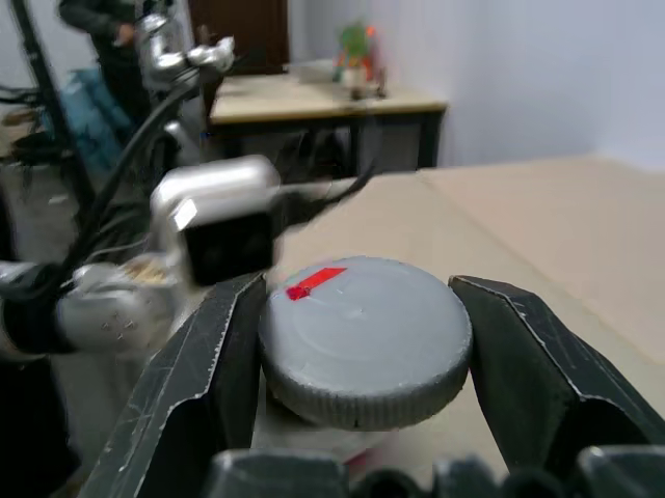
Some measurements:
> To grasp the lid, what opening width is needed (centimetres)? No need to be exact.
4 centimetres.
> Give me the depth of the lid. Measure in centimetres. No need to be exact.
8 centimetres.
